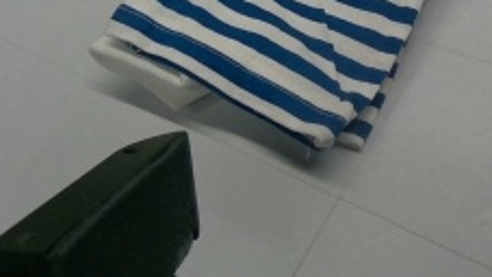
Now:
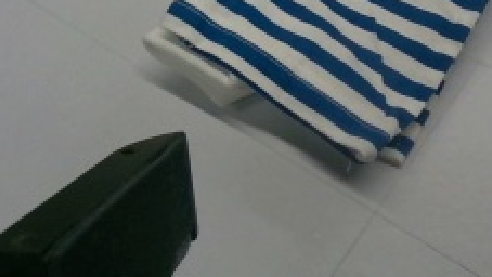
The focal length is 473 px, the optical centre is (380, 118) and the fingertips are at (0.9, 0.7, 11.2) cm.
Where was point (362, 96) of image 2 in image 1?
[316, 84]
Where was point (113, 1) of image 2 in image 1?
[57, 16]
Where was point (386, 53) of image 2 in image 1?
[337, 41]
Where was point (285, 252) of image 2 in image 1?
[251, 244]
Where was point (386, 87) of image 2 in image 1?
[339, 74]
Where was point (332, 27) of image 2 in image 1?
[281, 20]
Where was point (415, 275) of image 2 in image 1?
[383, 253]
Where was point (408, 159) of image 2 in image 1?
[367, 142]
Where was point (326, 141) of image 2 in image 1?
[283, 131]
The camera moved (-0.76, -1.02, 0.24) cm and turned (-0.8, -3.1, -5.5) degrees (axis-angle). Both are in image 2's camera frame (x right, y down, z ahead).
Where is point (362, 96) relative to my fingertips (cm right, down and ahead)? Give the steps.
Match in image 1: (316, 84)
Lens distortion: small
Without the rotation = (316, 84) rotated by (0.8, 3.1, 5.5) degrees = (346, 73)
Parallax in y = 73 - 96 = -23 px
Pixels from centre = 73 - 118 = -45 px
Depth = (focal length × move down - pixels from centre × move ahead) / parallax = (473 × (-1.02) - (-45) × 0.24) / (-23) = (-482.46 - (-10.8)) / (-23) = -471.66 / (-23) = 20.5 cm
Right of the camera = (x - centre x) × depth / focal length = (362 - 380) × 20.5 / 473 = -0.8 cm
Down from the camera = (y - centre y) × depth / focal length = (96 - 118) × 20.5 / 473 = -1.0 cm
Offset = (right, down, depth) - fingertips = (-0.8, -1.0, 20.5) - (0.9, 0.7, 11.2) = (-1.7, -1.7, 9.3) cm
Would closing now pinch that exact spot? no
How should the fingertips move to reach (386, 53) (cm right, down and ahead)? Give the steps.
Match in image 1: (337, 41)
Lens distortion: small
Without the rotation = (337, 41) rotated by (0.8, 3.1, 5.5) degrees = (370, 32)
Parallax in y = 32 - 53 = -21 px
Pixels from centre = 32 - 118 = -86 px
Depth = (focal length × move down - pixels from centre × move ahead) / parallax = (473 × (-1.02) - (-86) × 0.24) / (-21) = (-482.46 - (-20.64)) / (-21) = -461.82 / (-21) = 22.0 cm
Right of the camera = (x - centre x) × depth / focal length = (386 - 380) × 22.0 / 473 = 0.3 cm
Down from the camera = (y - centre y) × depth / focal length = (53 - 118) × 22.0 / 473 = -3.0 cm
Offset = (right, down, depth) - fingertips = (0.3, -3.0, 22.0) - (0.9, 0.7, 11.2) = (-0.6, -3.7, 10.8) cm
Would closing now pinch that exact spot? no
